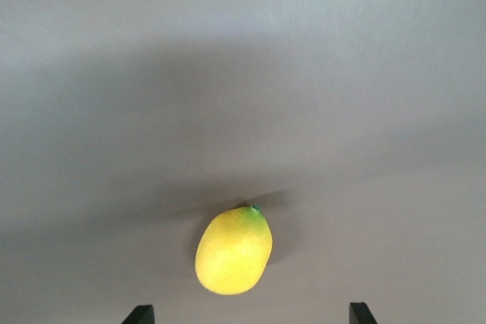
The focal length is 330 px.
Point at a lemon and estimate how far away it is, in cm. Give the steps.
Position in the image: (234, 251)
Edges: (213, 292), (256, 207)
Size in pixels = √((256 - 213)² + (292 - 207)²) = 95 px
True size ≈ 8.3 cm
Distance from the camera = focal length · true size / size in pixels = 330 · 8.3 / 95 = 28.8 cm
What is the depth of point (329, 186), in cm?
30.9
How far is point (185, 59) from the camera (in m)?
0.257
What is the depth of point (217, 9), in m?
0.243
